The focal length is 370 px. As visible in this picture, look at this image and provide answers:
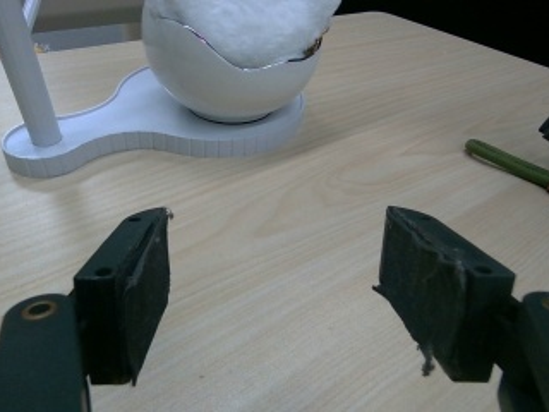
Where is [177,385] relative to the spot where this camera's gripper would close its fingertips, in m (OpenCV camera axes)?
(-0.042, 0.068, 0.040)

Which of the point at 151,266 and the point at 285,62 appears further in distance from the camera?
the point at 285,62

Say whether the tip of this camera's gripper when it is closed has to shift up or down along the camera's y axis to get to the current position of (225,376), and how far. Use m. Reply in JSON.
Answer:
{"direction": "down", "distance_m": 0.066}

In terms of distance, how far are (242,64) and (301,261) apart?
135 mm

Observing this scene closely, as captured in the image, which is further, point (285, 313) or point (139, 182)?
point (139, 182)

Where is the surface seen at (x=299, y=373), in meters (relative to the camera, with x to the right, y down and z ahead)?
(0.011, 0.074, 0.165)

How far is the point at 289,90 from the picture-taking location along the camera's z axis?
0.270 meters

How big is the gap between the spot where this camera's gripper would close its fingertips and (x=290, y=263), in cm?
10.2

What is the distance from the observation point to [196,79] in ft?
0.807

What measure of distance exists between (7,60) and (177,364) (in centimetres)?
20.0

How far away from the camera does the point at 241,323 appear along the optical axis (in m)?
0.180

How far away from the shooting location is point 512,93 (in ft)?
1.451

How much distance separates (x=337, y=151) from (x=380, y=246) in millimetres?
103

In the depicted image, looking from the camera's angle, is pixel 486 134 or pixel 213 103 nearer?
pixel 213 103

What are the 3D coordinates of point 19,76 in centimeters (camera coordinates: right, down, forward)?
(-15.6, -7.9, 21.5)

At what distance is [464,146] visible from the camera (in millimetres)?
337

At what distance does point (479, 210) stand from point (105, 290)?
0.269 m

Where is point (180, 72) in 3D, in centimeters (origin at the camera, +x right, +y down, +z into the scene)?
(-6.3, -9.0, 24.7)

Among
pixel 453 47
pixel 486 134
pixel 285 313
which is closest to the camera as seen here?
pixel 285 313

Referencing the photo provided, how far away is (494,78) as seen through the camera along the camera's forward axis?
47.5 centimetres

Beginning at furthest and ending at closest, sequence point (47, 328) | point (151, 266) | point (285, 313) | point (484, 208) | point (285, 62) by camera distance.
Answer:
point (484, 208) > point (285, 62) > point (285, 313) > point (151, 266) > point (47, 328)

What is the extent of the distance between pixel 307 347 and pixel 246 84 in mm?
167

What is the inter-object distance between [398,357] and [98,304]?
15.2 centimetres

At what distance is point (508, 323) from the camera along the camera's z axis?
0.070 meters

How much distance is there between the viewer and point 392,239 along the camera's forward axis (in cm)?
10.0

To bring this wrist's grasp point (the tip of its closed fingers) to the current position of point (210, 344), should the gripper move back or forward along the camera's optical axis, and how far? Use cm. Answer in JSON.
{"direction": "forward", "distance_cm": 5.6}

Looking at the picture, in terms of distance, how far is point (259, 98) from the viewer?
26.1 centimetres
